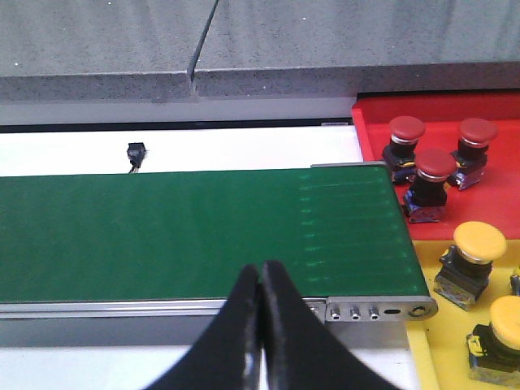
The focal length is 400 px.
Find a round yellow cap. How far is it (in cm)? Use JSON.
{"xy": [504, 310], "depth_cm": 27.6}
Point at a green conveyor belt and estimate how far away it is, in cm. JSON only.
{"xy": [141, 236], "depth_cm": 35.2}
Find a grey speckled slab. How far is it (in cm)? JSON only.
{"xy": [329, 48], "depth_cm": 54.6}
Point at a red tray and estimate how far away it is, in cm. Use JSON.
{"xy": [491, 202], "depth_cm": 44.6}
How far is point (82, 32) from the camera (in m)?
0.630
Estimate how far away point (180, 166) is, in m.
0.531
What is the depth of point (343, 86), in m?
0.526
